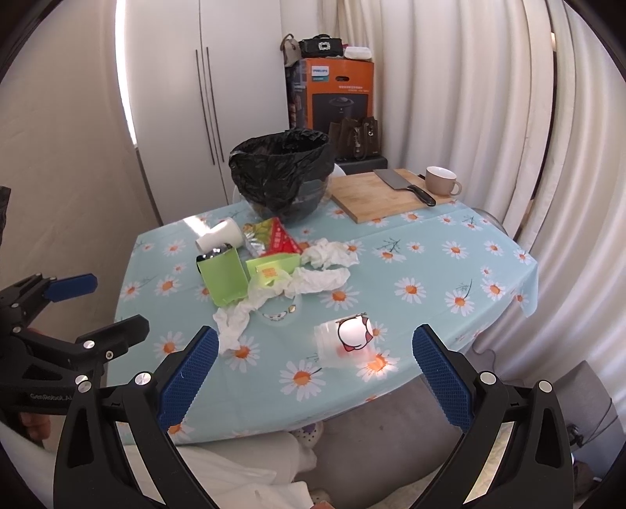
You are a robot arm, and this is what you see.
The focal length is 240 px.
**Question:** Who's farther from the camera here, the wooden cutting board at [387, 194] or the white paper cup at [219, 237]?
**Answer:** The wooden cutting board

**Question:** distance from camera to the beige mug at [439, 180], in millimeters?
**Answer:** 609mm

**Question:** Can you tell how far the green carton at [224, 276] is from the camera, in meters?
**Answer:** 0.386m

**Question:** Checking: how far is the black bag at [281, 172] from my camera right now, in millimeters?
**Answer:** 451mm

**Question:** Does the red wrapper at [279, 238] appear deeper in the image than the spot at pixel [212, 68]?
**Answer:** Nope

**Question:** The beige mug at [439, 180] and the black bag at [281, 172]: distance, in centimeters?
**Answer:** 46.7cm

